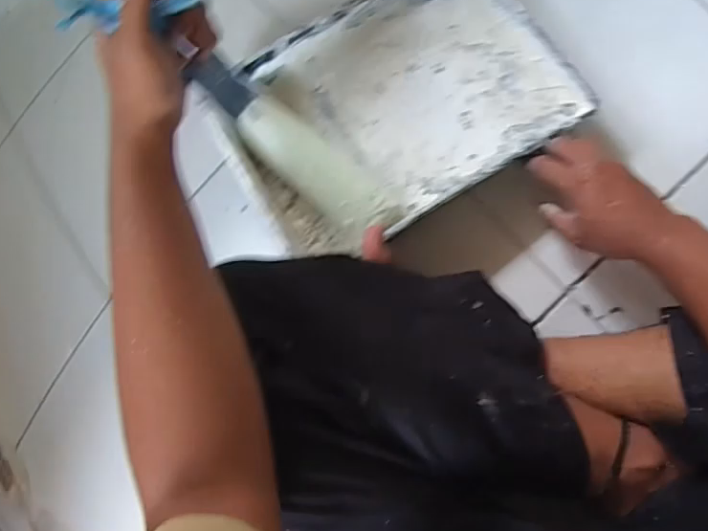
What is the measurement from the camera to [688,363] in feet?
1.40

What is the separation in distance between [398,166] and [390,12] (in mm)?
198

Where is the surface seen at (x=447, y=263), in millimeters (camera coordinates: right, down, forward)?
(94, -2, 589)

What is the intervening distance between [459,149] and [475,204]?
0.213ft

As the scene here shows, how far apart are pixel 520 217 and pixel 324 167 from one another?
21.2 centimetres

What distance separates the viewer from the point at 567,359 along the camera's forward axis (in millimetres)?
512

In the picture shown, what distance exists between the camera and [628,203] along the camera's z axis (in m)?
0.47

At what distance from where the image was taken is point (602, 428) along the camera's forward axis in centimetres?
46.7

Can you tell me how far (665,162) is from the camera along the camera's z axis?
0.58 metres

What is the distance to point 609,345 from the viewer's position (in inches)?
19.66

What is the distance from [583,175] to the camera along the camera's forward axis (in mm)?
495

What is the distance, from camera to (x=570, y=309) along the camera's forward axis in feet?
1.89

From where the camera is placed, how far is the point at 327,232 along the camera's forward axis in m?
0.65

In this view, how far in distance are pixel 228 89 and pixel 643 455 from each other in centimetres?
47.3

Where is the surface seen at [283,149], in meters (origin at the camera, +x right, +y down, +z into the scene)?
(-0.080, -0.123, 0.622)

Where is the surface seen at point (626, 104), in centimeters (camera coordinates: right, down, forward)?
(29.7, -19.6, 61.1)
